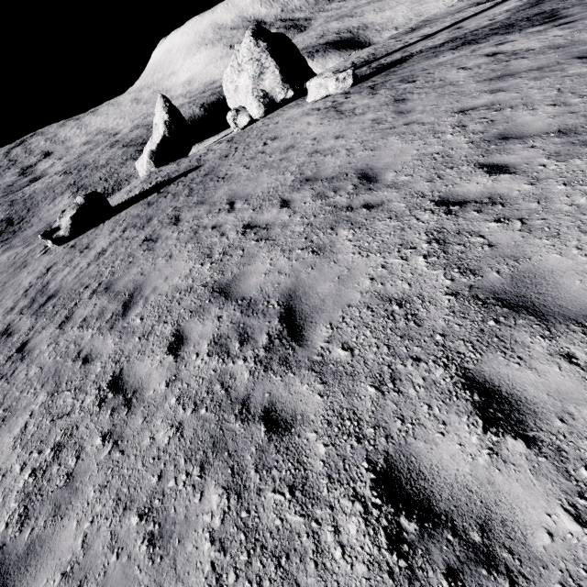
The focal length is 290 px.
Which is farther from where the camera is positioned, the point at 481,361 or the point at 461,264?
the point at 461,264

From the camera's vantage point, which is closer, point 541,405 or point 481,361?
point 541,405

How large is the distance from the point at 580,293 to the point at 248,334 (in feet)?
12.1

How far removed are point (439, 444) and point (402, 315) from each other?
1.42m

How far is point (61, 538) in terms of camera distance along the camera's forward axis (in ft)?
9.70

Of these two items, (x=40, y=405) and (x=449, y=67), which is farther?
(x=449, y=67)

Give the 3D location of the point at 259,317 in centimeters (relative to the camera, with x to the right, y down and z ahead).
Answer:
(-51, 36, 432)

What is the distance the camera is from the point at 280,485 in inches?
102

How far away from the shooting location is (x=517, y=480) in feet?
6.72

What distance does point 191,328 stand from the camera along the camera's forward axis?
472 cm

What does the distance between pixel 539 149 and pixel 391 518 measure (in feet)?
18.7

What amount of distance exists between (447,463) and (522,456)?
1.68 feet

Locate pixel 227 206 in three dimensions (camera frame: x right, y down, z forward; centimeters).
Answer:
(-193, -251, 852)

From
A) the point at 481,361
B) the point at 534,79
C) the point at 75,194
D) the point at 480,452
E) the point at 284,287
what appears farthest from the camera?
the point at 75,194

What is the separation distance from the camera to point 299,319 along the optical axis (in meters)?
3.99

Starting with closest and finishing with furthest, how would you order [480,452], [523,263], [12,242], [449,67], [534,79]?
[480,452]
[523,263]
[534,79]
[449,67]
[12,242]

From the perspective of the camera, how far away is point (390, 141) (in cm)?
736

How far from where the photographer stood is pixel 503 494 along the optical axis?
2.03 meters

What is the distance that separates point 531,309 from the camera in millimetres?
2881

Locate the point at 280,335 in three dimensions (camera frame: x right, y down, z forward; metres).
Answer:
(-0.18, 0.56, 3.91)

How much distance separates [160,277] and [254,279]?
9.14 feet

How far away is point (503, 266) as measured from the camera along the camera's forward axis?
3361mm

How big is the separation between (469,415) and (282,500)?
1.73 metres
